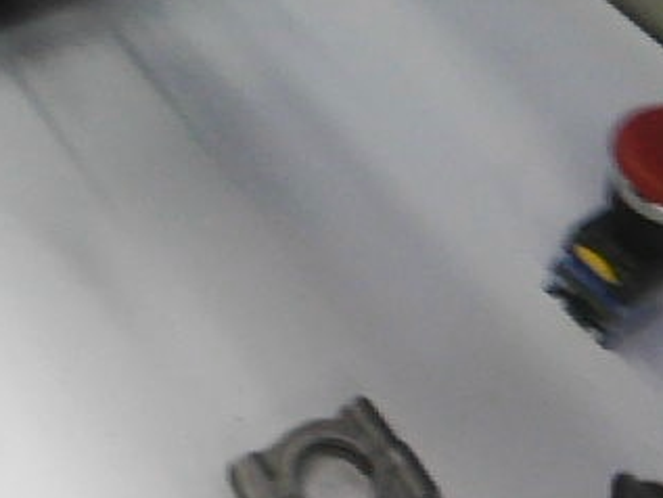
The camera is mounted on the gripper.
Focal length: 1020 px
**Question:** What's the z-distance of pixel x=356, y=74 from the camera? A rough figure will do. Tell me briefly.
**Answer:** Depth: 0.40 metres.

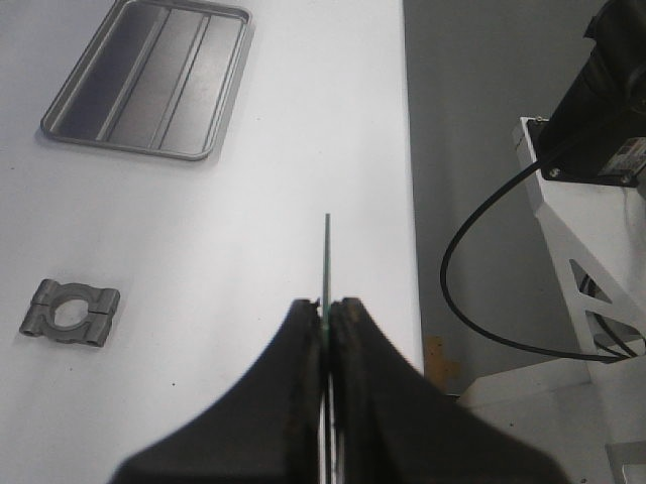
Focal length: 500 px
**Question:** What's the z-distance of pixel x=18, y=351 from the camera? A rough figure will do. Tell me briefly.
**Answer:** Depth: 0.32 metres.

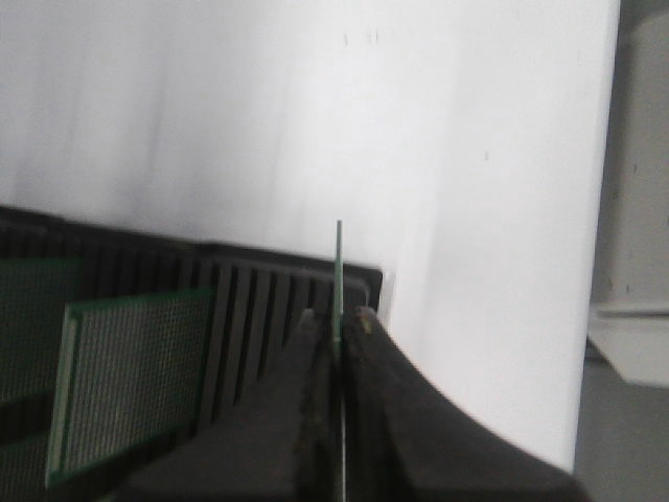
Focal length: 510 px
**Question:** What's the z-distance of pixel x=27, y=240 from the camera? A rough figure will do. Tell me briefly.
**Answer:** Depth: 0.25 metres.

